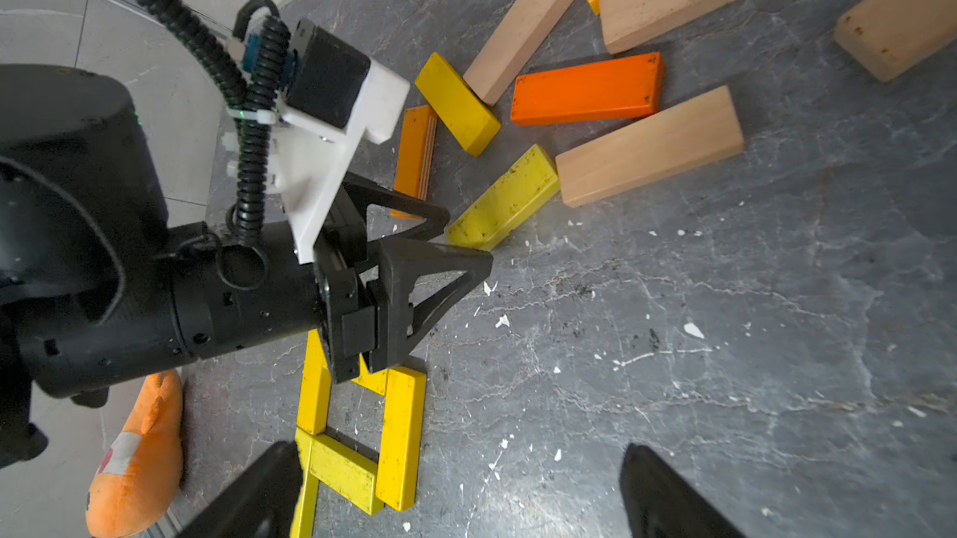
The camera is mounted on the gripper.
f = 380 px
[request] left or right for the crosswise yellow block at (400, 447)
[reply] left
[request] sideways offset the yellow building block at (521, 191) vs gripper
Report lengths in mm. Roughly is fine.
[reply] right: 34
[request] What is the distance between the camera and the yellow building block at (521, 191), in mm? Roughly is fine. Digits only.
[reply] 247
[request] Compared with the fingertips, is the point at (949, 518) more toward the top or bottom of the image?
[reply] bottom
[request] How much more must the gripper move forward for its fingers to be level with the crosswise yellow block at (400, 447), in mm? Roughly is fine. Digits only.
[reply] 128
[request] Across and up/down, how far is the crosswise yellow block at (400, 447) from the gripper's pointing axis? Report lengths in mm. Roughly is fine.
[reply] left: 50, down: 166
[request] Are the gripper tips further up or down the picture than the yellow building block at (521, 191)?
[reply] down
